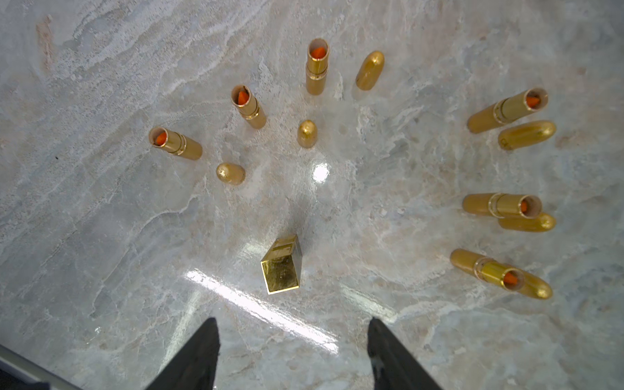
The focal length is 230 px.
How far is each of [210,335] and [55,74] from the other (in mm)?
325

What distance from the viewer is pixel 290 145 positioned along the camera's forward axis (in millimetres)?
235

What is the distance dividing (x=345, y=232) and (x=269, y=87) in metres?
0.16

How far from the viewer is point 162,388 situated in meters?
0.06

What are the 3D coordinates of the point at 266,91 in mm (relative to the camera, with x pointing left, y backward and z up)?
(47, -235, 98)

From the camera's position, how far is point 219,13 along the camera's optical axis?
234 mm

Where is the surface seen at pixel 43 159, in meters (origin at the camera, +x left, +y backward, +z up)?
(0.289, -0.229, 0.036)

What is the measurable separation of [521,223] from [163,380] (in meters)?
0.27

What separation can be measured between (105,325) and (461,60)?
443 mm

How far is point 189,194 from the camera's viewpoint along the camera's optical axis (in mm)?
233

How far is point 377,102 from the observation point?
0.24 m

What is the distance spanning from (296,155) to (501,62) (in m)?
0.22

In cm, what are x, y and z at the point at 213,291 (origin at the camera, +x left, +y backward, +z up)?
(10.3, -23.2, -9.2)

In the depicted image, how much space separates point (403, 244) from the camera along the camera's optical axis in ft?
0.78

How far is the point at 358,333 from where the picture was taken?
9.25 inches

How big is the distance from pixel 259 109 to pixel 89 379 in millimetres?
318

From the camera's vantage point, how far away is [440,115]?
238mm

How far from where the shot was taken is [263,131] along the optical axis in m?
0.23
